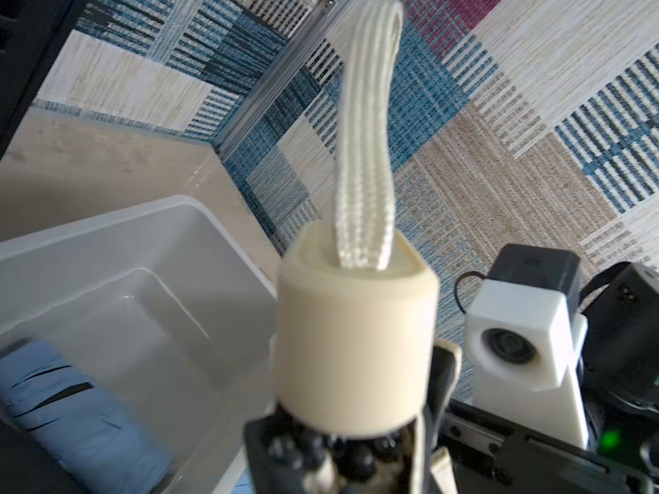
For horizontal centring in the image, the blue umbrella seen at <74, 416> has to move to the right.
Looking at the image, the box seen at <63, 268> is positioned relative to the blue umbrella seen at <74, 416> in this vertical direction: up.
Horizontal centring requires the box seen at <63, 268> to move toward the right.
